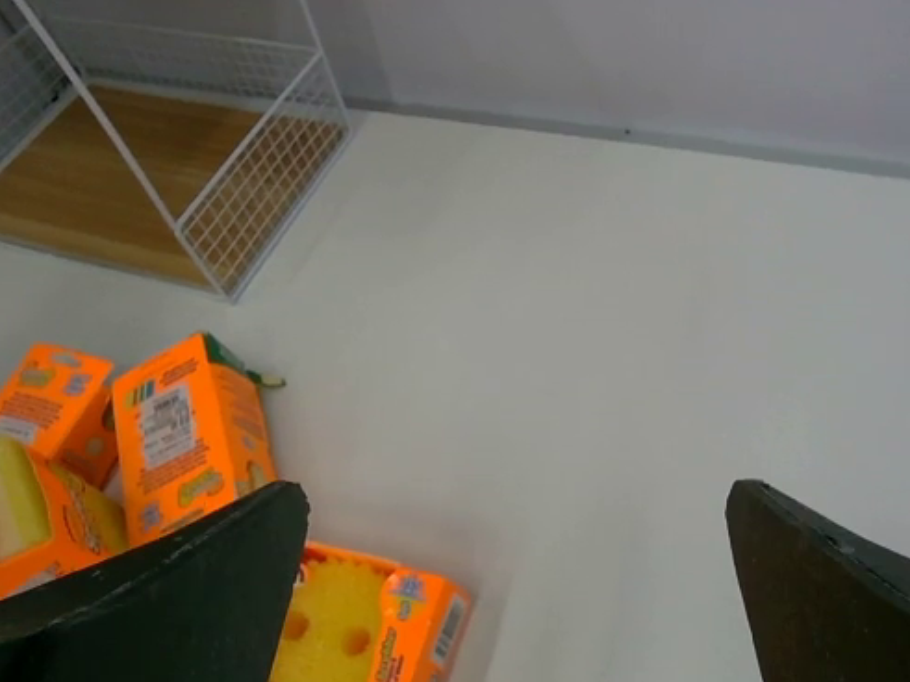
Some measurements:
### From the camera's view, if the gripper moved a little leftward, would the space between it and the orange pack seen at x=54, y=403 get larger or smaller?
smaller

### Starting from the middle of the photo, should the arm slide right or left to avoid the box seen at x=189, y=425?
right

### If someone crossed the orange pack over to the gripper's opposite side, would it move left or right as seen by the camera?
right

